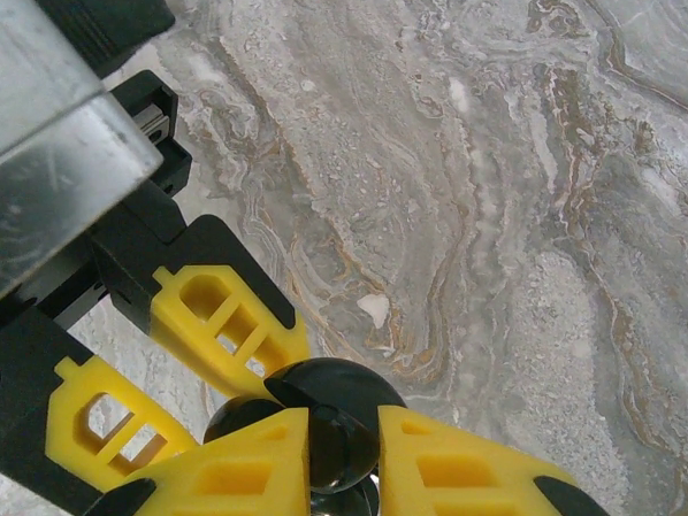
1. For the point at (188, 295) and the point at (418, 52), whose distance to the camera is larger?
point at (418, 52)
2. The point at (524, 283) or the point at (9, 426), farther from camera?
point at (524, 283)
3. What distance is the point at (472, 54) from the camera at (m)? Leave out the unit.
0.354
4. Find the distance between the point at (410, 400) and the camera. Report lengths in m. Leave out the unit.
0.259
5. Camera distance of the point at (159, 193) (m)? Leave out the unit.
0.116
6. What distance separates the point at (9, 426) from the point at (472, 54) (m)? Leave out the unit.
0.369
